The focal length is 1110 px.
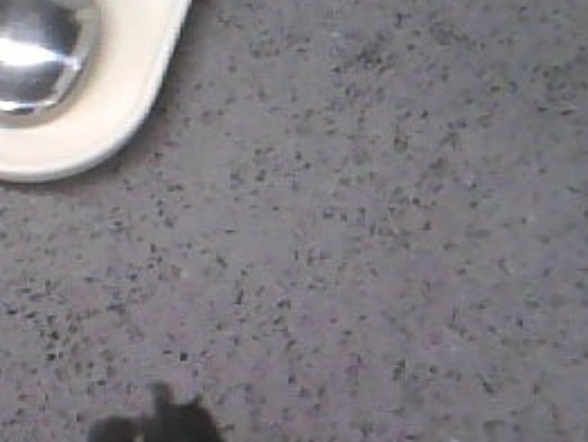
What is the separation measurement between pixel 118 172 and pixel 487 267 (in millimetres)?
97

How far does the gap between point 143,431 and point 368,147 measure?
0.644 feet

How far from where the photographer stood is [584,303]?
0.958ft

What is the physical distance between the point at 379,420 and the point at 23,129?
0.380 ft

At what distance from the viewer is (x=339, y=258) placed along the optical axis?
0.940 feet

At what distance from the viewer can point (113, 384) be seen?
0.265 m

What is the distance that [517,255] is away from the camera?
29.4cm

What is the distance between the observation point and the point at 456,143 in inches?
11.96

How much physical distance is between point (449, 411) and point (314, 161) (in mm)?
72

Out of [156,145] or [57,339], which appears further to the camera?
[156,145]

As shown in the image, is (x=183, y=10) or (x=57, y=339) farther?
(x=183, y=10)

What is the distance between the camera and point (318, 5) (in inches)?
12.39

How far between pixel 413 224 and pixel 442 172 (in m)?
0.017

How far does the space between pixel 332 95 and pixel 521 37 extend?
57mm

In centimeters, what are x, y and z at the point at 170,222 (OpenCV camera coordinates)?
(-3.2, 0.0, 28.3)

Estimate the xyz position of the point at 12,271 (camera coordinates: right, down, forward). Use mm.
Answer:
(-70, 13, 271)

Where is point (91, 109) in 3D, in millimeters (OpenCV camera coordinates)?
(-53, -30, 289)

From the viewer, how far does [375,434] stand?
0.271m

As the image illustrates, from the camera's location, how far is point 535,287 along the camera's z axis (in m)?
0.291

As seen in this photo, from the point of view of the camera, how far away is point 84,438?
0.259 meters
